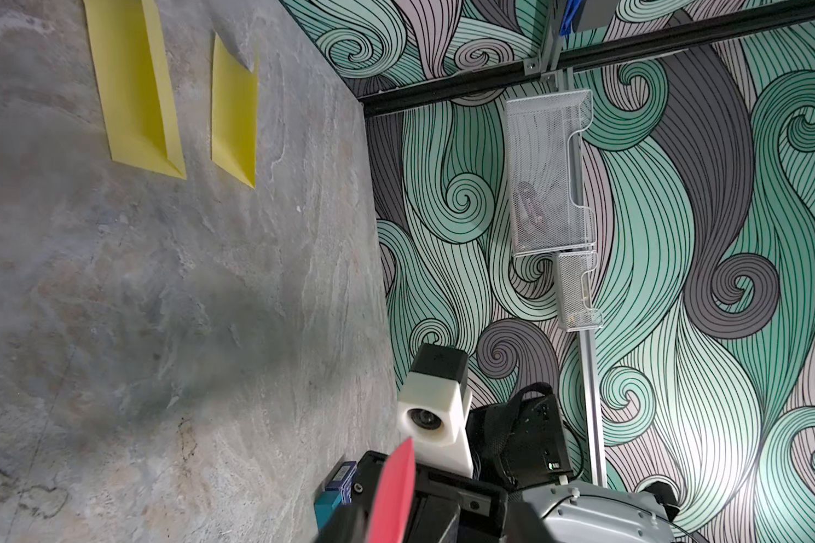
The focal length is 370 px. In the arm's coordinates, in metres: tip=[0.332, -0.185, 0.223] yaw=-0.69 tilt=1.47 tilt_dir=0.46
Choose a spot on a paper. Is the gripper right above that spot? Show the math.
Paper: at (128, 53)
Spot straight below the gripper: left of the image
Offset right in the image ≈ -0.062 m (as if seen from straight overhead; perspective puts the point's pixel right of the landing spot)
Offset up in the image ≈ 0.278 m
Image right, in the arm's axes = (cos(yaw), sin(yaw)) = (cos(-0.69), sin(-0.69)) = (0.771, -0.637)
Image up, in the arm's axes = (-sin(yaw), cos(yaw)) = (0.637, 0.771)
Move = offset right * image right + offset up * image up = -0.062 * (0.771, -0.637) + 0.278 * (0.637, 0.771) = (0.129, 0.254) m
Target = tip + move = (0.332, -0.185) + (0.129, 0.254) = (0.461, 0.069) m
Distance to move = sqrt(0.129^2 + 0.254^2) = 0.285 m
Lined up (within 0.02 m)? 0.285 >= 0.02, so no
